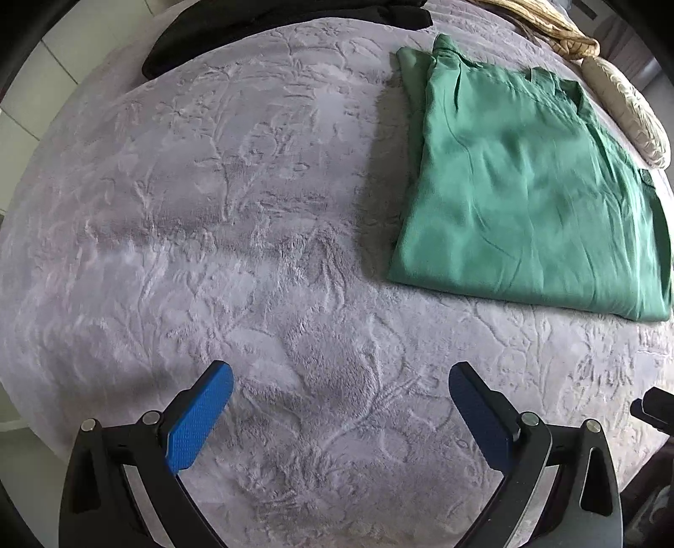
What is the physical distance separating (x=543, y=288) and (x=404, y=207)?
25.1 cm

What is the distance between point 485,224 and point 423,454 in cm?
32.3

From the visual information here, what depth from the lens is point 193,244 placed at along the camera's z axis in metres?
0.32

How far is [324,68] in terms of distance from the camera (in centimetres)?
36.0

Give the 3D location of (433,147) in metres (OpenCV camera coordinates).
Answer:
(0.130, -0.187, 0.299)

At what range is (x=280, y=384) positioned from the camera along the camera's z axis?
0.946 feet

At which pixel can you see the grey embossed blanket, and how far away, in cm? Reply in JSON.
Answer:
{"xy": [252, 210], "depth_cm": 33.3}

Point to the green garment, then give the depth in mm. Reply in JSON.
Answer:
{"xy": [526, 185], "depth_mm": 334}

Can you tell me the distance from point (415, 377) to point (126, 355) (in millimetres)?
404

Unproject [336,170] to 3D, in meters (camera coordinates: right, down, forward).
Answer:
(-0.001, -0.161, 0.341)

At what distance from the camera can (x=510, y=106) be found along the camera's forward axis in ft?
1.14

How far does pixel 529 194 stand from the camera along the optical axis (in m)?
0.33

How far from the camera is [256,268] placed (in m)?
0.32

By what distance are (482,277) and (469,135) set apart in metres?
0.23

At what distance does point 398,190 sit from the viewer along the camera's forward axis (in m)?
0.34

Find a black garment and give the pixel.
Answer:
[281, 11]

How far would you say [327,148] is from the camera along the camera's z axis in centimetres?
34.3
